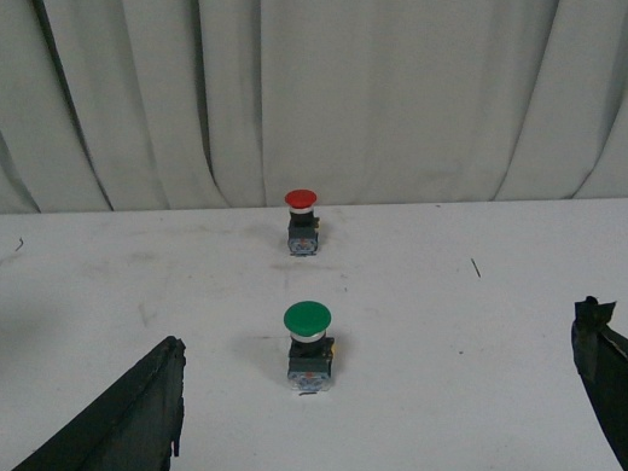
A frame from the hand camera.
the surface at (120, 250)–the surface at (280, 437) distance - 36.0 cm.
distance from camera to the surface at (509, 137) - 62.9 cm.
depth of the surface at (459, 25) - 53.9 cm.
closest between the surface at (327, 242) and the surface at (280, 437) - The surface at (280, 437).
